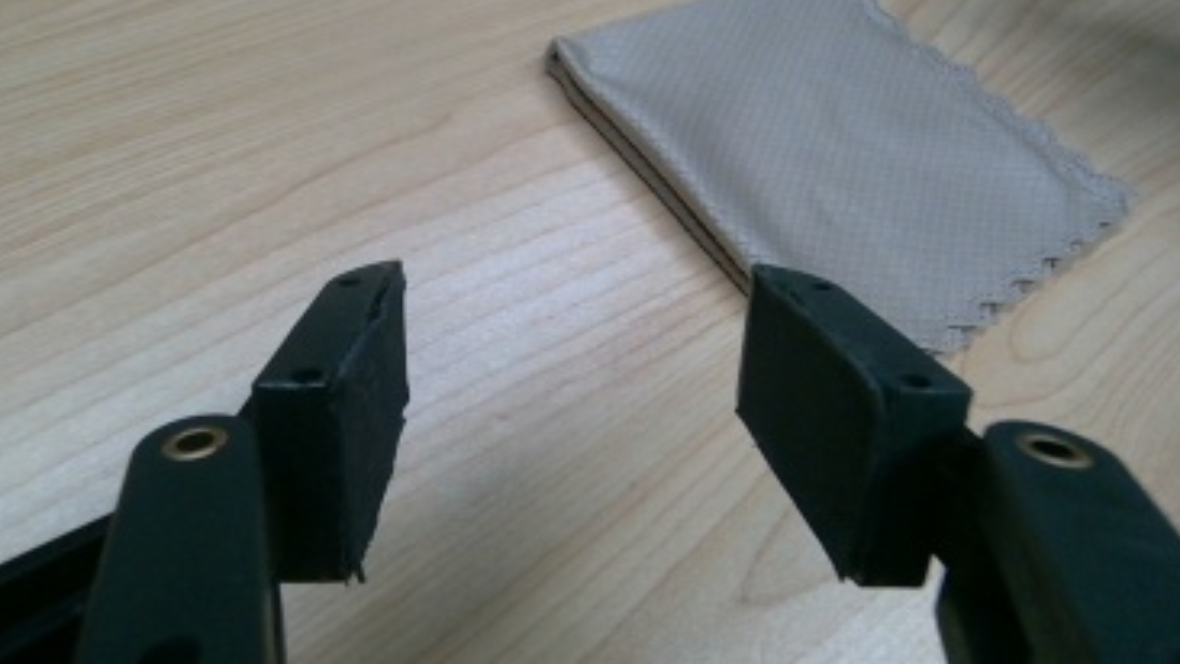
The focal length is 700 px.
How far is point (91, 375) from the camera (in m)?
0.132
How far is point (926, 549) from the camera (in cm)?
7.2
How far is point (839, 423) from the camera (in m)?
0.075
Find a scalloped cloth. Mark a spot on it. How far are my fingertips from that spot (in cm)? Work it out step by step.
Where the fingertips would meet: pixel (566, 324), depth ≈ 11.4 cm
Scalloped cloth: pixel (826, 146), depth ≈ 19.8 cm
Ahead = object depth − fingertip depth = 19.8 − 11.4 = 8.4 cm
Right of the fingertips ≈ 8.1 cm
Down from the fingertips ≈ -4.5 cm
Straight-line distance = √(ahead² + right² + down²) = √(8.4² + 8.1² + (-4.5)²) = 12.5 cm
